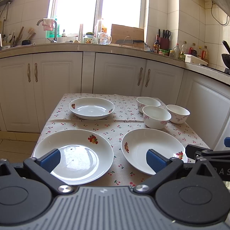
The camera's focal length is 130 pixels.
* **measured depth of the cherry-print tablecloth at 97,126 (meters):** 0.434
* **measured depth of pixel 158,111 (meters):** 0.501
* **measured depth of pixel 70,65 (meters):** 0.832
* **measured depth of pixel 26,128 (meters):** 0.974
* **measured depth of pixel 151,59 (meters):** 0.904
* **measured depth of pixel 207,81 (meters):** 0.751
